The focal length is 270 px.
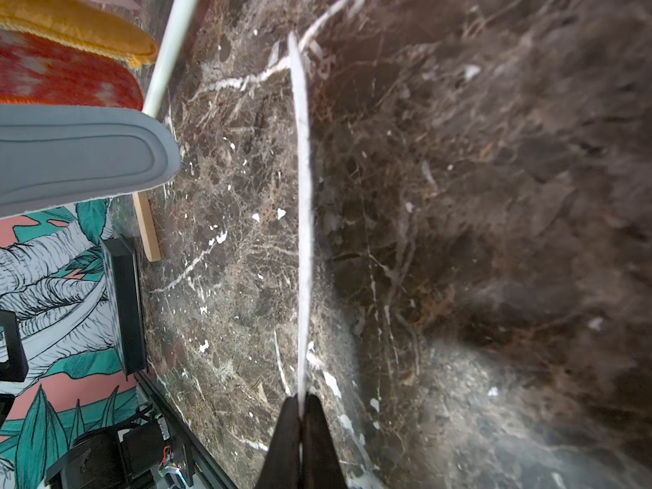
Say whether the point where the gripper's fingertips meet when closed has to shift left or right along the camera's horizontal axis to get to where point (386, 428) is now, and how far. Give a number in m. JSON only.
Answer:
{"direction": "right", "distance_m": 0.039}

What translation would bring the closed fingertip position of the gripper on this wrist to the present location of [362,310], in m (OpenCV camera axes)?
(0.027, -0.022, 0.044)

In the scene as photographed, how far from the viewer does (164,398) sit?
1.483ft

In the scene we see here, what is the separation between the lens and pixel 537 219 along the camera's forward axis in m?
0.090

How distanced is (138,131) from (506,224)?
175 mm

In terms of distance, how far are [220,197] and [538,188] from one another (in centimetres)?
20.3

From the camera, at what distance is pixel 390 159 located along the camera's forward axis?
118 millimetres

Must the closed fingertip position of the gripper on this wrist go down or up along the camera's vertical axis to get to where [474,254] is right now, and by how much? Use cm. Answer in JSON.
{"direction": "up", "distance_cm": 5.0}

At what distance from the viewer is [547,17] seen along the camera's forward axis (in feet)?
0.275

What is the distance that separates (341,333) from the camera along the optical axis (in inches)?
5.86

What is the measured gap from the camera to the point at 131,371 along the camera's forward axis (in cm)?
49.3

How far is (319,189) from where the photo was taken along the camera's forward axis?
5.76 inches

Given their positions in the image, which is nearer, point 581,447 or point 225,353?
point 581,447

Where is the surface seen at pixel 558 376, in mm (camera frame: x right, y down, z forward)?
(71, 38, 91)

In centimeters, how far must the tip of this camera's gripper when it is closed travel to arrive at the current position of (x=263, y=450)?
17.9

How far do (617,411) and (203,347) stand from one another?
1.009 ft

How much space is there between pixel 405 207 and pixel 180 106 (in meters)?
0.245

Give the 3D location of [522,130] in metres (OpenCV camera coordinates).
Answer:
(0.058, -0.032, 0.090)

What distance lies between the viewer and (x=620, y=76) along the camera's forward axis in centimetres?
7.7

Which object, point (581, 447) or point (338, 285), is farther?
point (338, 285)

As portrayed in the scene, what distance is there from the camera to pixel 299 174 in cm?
15.4

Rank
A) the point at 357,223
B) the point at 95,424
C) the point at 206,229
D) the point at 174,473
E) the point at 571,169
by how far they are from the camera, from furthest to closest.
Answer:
the point at 95,424, the point at 174,473, the point at 206,229, the point at 357,223, the point at 571,169

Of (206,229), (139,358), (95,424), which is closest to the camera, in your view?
(206,229)

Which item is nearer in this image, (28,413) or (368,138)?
(368,138)

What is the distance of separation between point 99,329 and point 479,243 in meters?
0.808

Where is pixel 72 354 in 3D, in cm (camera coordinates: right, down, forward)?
(-58.5, 23.6, 56.4)
